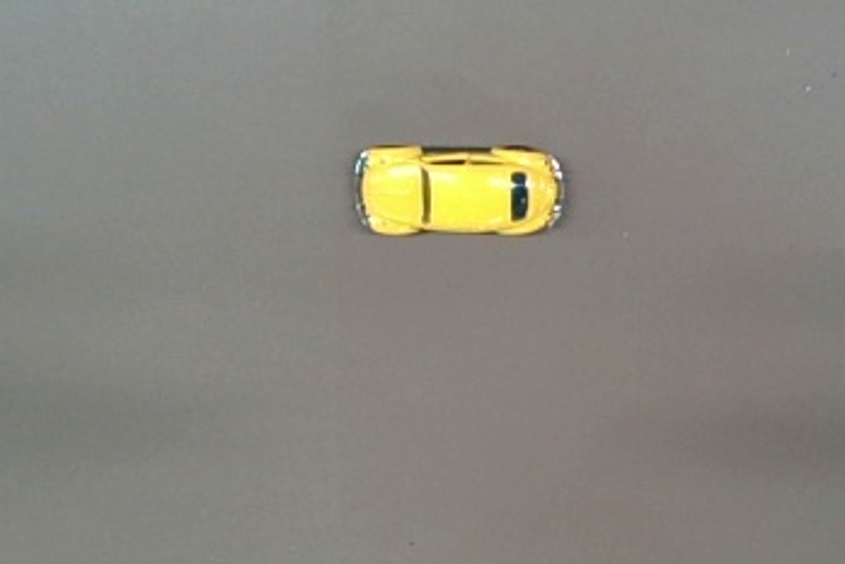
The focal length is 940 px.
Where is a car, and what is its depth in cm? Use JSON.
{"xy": [412, 190], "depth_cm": 49.1}
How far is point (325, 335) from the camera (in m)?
0.542
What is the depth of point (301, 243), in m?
0.527
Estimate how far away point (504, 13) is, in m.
0.497
